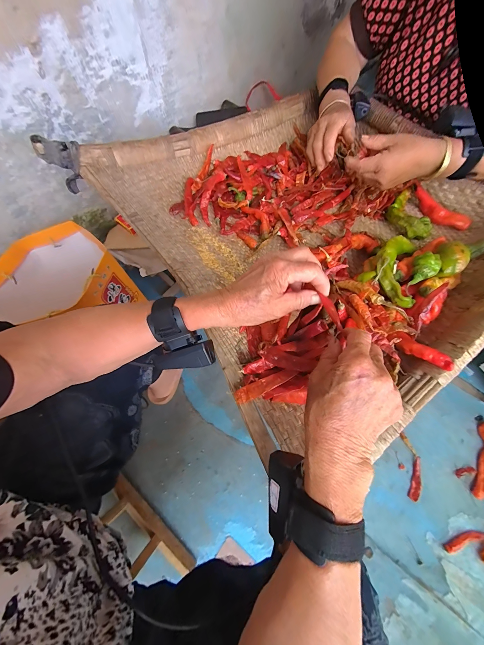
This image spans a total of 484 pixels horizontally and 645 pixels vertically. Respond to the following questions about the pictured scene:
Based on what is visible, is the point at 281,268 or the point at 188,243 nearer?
the point at 281,268

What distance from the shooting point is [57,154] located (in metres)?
0.41

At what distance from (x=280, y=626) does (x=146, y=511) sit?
1.838 ft

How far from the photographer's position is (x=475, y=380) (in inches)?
28.76

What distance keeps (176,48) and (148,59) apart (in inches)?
3.16

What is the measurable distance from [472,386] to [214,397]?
779mm

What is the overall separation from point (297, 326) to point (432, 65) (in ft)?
1.83

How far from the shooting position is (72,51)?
0.49m

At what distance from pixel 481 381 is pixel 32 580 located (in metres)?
1.04

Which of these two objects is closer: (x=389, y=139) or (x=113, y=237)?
(x=389, y=139)

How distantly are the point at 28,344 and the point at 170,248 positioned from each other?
0.26 metres

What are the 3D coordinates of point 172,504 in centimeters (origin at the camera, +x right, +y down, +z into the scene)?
(-17.3, 45.4, 61.1)

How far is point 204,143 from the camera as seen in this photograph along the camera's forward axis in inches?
19.21

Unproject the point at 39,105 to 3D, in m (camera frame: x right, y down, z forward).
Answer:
(-0.426, -0.455, 0.513)

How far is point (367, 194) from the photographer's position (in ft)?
1.68

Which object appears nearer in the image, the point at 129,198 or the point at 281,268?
the point at 281,268

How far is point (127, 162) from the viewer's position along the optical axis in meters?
0.45

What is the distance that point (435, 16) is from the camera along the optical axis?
407mm

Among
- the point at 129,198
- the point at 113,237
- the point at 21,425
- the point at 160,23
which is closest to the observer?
the point at 21,425

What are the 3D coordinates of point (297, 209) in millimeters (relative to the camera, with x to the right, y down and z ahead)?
(112, -226, 483)

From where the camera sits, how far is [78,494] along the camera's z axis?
33.0 centimetres

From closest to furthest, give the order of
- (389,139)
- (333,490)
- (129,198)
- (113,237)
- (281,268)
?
1. (333,490)
2. (281,268)
3. (389,139)
4. (129,198)
5. (113,237)

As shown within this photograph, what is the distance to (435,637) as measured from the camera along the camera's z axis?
525 millimetres
